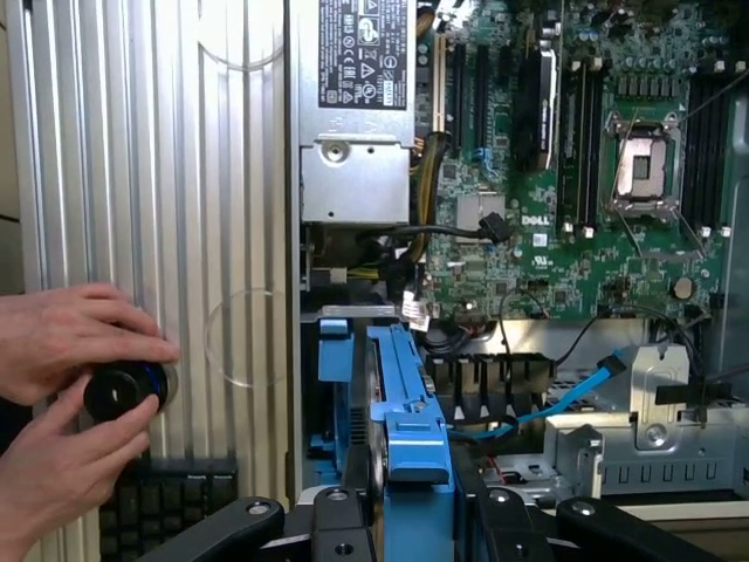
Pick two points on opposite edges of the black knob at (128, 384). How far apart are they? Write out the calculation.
Real size ~ 4.1 cm
Edges: (123, 360), (133, 407)
Apparent size = sqrt((133 - 123)**2 + (407 - 360)**2) = 48 px
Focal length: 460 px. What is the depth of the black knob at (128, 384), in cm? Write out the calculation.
Depth = focal length * real size / apparent size = 460 * 4.1 / 48 = 39.3 cm
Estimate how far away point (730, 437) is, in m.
0.37
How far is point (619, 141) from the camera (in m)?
0.42
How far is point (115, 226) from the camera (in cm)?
42.1
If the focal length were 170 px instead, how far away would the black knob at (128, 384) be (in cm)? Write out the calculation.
Depth = focal length * real size / apparent size = 170 * 4.1 / 48 = 14.5 cm
